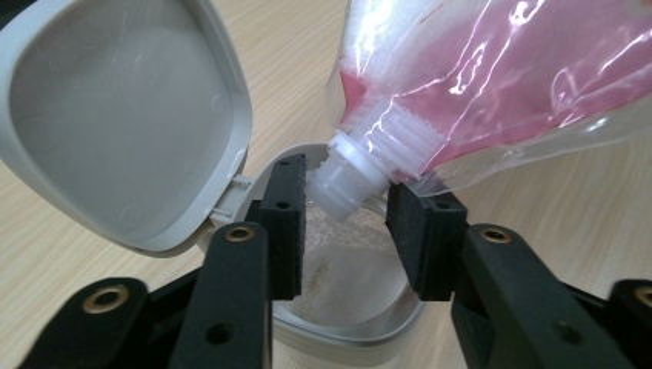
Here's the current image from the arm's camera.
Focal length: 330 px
[INFO] nearer to lens (the surface at (148, 94) / the surface at (53, 113)): The surface at (53, 113)
[INFO] the surface at (148, 94) to the surface at (292, 234) straight line: 7 cm
[INFO] camera proximity the surface at (509, 185) vs the surface at (292, 234): The surface at (292, 234)
[INFO] depth at the surface at (176, 37): 11 cm
